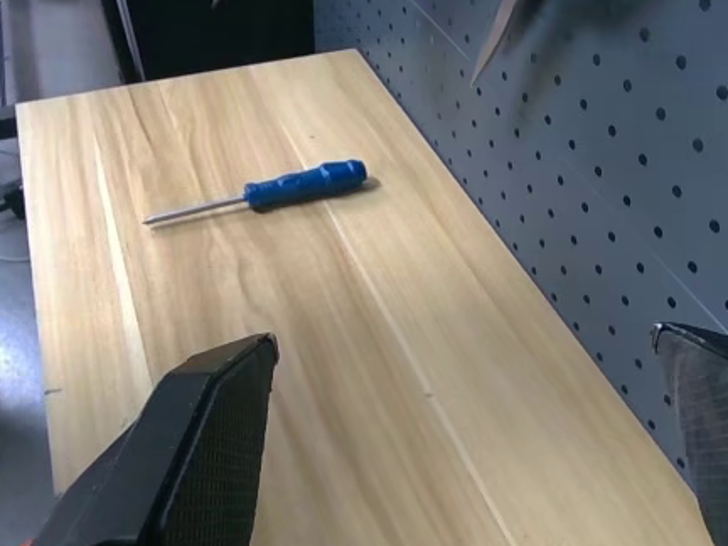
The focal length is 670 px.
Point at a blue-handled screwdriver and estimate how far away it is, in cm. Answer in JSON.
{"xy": [332, 177], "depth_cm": 46.3}
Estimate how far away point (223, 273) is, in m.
0.417
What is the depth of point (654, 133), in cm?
28.9
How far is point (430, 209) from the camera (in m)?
0.469
